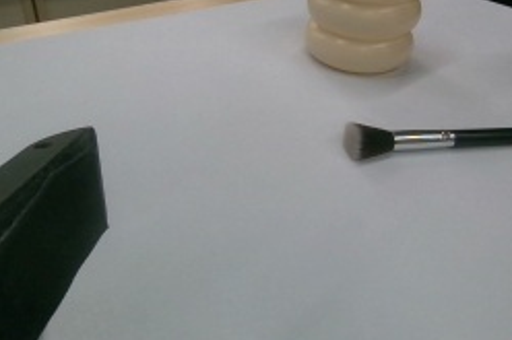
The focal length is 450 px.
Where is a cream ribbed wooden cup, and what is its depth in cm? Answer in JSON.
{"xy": [362, 1], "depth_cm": 36.4}
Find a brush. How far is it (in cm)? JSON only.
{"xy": [368, 141], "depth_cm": 28.8}
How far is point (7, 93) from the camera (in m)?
0.339
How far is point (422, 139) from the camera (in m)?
0.301
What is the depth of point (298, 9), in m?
0.541
